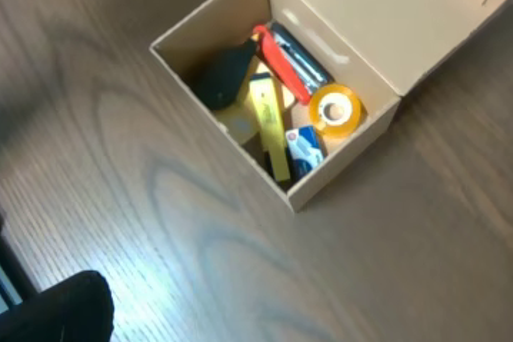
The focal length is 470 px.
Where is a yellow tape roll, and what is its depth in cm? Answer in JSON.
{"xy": [335, 108], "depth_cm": 50.2}
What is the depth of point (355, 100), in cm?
49.4
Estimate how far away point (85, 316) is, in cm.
8.8
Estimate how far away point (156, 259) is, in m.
0.466
